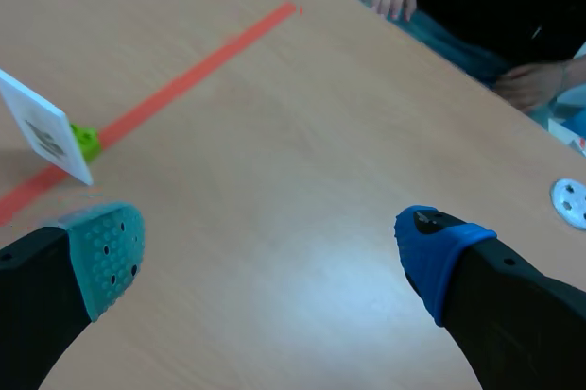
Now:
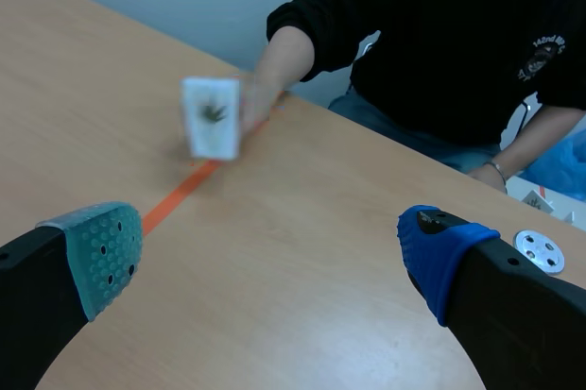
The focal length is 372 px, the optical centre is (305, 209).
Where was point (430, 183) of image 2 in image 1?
[472, 110]
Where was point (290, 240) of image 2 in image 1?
[306, 147]
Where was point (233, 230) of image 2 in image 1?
[245, 127]
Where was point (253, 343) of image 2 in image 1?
[251, 250]
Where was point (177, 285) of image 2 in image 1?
[175, 177]
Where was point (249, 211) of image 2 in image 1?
[265, 109]
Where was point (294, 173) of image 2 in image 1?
[321, 73]
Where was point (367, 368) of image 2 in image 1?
[367, 295]
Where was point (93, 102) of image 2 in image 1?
out of view
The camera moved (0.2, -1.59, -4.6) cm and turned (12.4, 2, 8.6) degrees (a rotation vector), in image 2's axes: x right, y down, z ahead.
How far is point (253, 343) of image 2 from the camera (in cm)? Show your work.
Match in image 1: (251, 250)
Lens distortion: small
With the camera's turn undone = (251, 250) rotated by (-12.4, -2, -8.6) degrees = (248, 344)
Parallax in x = 248 - 253 = -5 px, too small to triangulate
Estimated depth ≈ 37.6 cm
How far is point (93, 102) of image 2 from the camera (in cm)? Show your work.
Match in image 1: out of view, so can't triangulate
Estimated depth ≈ 56.2 cm
